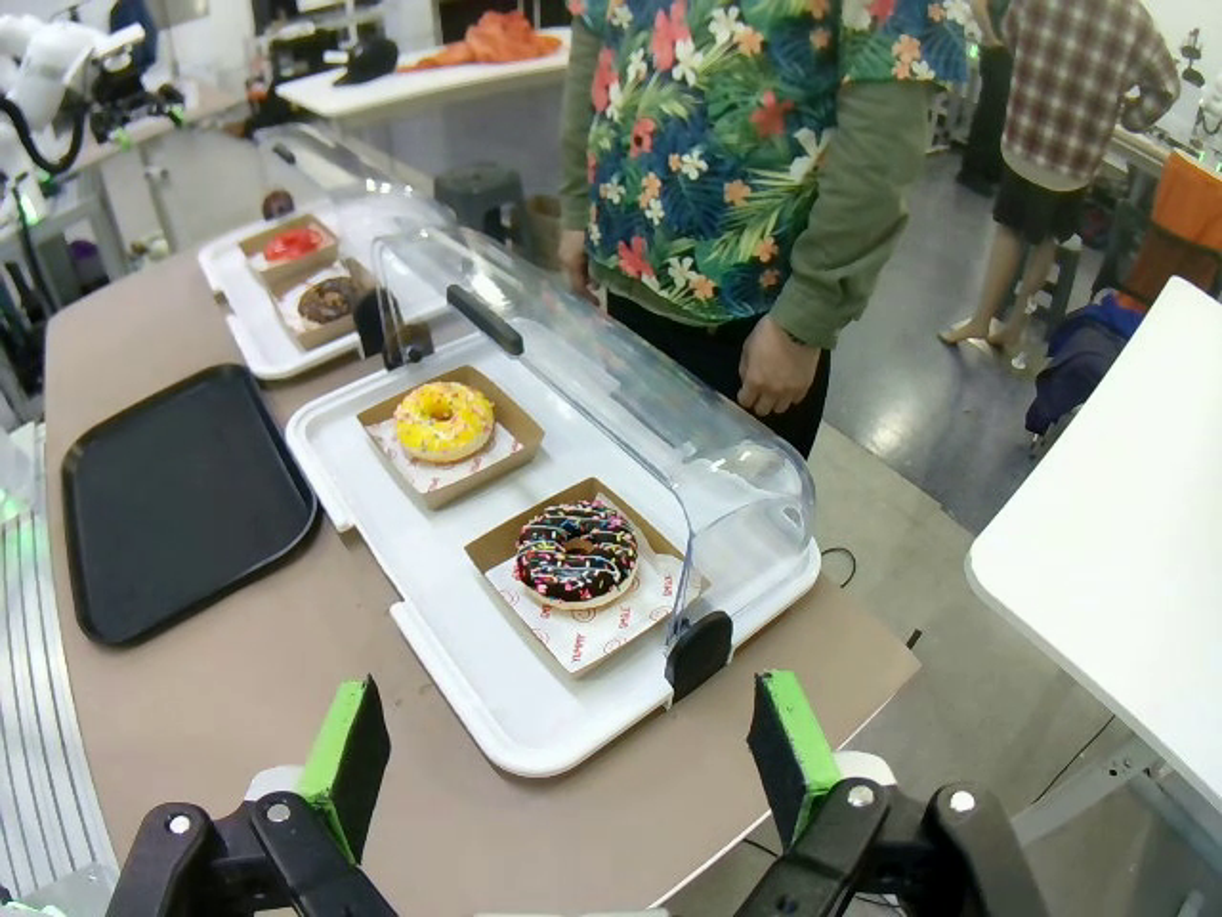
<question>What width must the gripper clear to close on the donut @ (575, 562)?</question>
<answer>Somewhere near 3.6 inches.</answer>
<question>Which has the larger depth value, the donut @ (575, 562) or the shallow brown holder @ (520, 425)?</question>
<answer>The shallow brown holder lies farther out.</answer>
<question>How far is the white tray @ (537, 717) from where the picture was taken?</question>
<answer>Looks like 17.8 inches.</answer>
